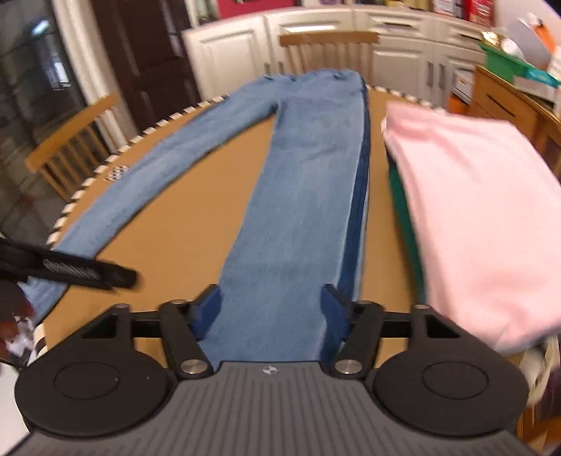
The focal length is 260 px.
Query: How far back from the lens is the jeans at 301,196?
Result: Close to 31.8 centimetres.
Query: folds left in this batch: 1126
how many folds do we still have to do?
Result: There are 1126 folds left in this batch.
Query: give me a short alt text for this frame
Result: A black gripper faces a wooden table with blue trousers spread out and pink fabric on the right.
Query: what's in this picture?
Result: It's a wrist or gripper camera view of a wooden table with blue trousers laid out on it, pink fabric hanging at the right, and chairs and white cabinets blurred behind.
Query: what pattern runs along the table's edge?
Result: black and white checks
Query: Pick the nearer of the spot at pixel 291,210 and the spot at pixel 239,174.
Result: Pretty sure it's the spot at pixel 291,210.
